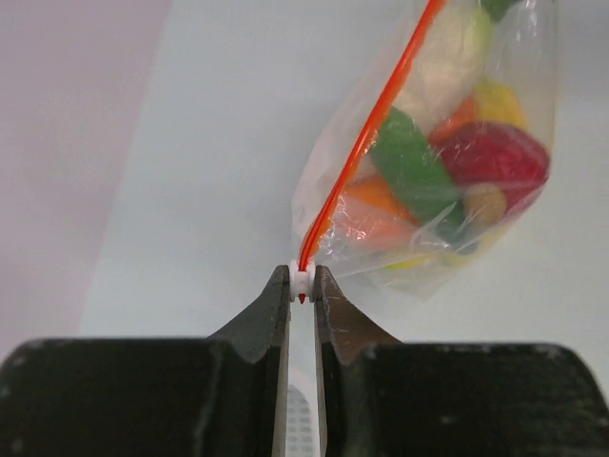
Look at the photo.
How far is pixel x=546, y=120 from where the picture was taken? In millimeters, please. 347
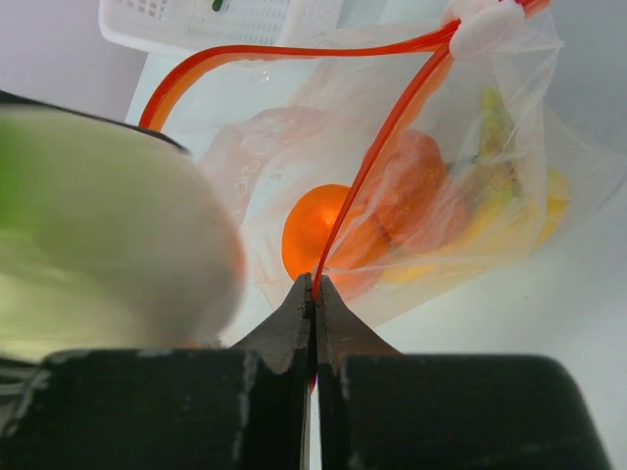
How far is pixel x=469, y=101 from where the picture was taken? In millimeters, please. 315
